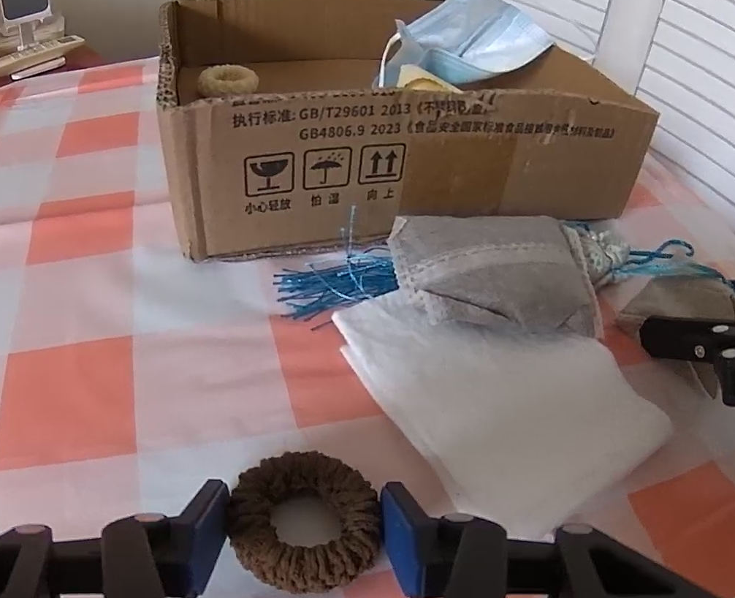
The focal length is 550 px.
The surface at column 266, row 488 to the surface at column 539, row 51, how far? ~12.9 inches
What distance separates the surface at column 653, row 205 from the camera? ~13.2 inches
I want to know how far the surface at column 539, row 51 is from the camera. ~13.1 inches
How far from the camera would you say the surface at column 465, row 432 is? ~6.9 inches
which is deeper the surface at column 266, row 488 or the surface at column 361, row 426 the surface at column 361, row 426
How far away does the surface at column 238, row 314 sit from the point where this was shot? ~8.6 inches
Tell me how far into the scene the surface at column 131, row 226 sits, measured from the camera. ~10.0 inches
